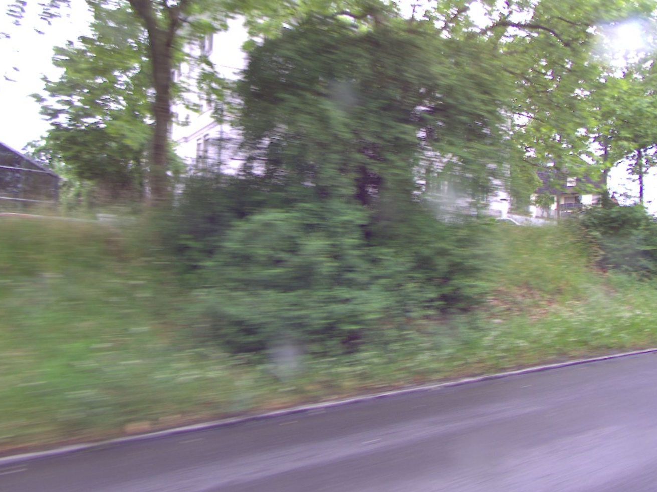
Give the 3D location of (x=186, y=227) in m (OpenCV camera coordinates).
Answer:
(-2.38, -0.30, 8.11)

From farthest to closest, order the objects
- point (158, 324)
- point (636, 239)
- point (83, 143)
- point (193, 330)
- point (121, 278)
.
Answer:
point (83, 143) > point (636, 239) > point (121, 278) > point (158, 324) > point (193, 330)

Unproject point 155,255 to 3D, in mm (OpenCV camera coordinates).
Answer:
(-2945, 150, 8191)

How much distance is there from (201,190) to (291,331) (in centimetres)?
360

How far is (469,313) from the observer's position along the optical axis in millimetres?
8751

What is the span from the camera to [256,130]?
24.5 feet

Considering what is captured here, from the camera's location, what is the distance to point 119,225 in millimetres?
8442

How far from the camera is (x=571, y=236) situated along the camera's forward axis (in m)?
15.7

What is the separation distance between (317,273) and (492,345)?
3.37 metres

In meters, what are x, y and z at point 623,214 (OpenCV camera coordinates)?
(9.05, -0.93, 15.85)

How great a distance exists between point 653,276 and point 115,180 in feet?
69.1

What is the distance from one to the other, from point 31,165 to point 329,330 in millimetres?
23447

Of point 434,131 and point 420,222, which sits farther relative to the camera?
point 434,131

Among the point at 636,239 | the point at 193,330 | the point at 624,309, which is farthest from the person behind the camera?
the point at 636,239

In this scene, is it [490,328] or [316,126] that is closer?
[316,126]

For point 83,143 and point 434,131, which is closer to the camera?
point 434,131

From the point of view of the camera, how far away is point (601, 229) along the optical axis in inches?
640

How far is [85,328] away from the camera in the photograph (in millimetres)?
5585

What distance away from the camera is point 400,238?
25.5 ft

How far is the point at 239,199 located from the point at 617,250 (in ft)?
40.8

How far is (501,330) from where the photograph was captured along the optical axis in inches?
331

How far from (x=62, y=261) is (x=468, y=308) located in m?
6.67

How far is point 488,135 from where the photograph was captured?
28.3ft
